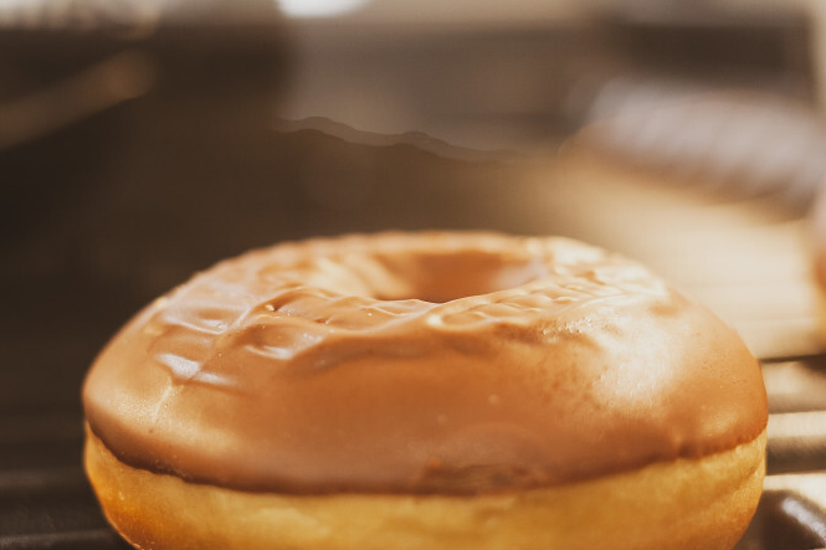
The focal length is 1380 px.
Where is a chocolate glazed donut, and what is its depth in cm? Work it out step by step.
Position in the image: (426, 428)
Edge pixels: (88, 420), (760, 433)
Span in the image = √((760 - 88)² + (433 - 420)²) = 672 px
Actual span ≈ 8.9 cm
Depth = focal length · actual span / span in the image = 1380 · 8.9 / 672 = 18.3 cm
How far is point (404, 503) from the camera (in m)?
0.175
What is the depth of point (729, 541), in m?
0.193
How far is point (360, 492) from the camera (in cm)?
17.5
